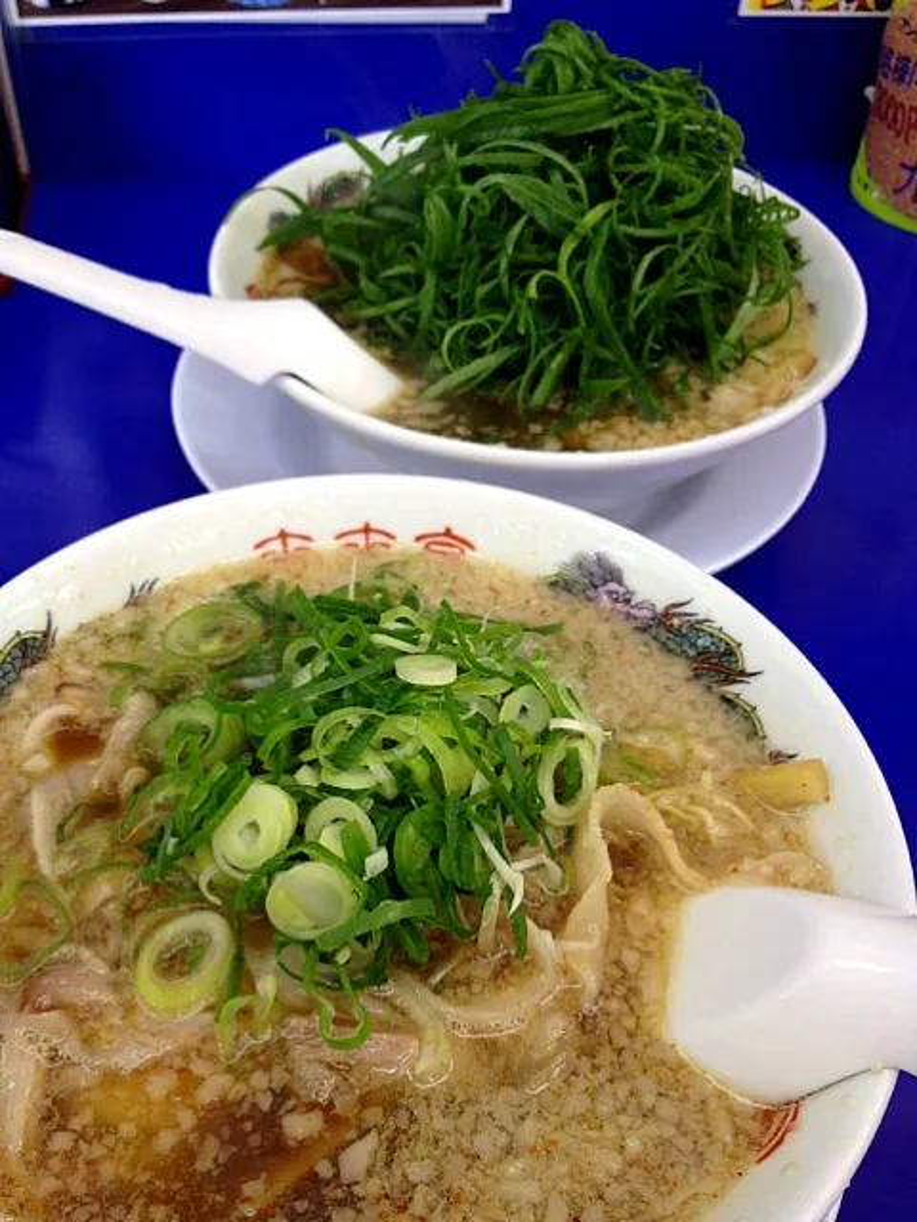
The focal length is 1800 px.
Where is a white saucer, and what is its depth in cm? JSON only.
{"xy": [671, 518], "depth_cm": 58.1}
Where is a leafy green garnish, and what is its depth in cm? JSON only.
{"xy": [564, 239], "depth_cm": 56.7}
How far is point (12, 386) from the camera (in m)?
0.66
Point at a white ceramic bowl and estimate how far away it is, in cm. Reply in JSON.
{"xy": [530, 466], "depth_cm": 52.2}
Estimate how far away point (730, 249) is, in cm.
59.9
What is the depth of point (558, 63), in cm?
59.3
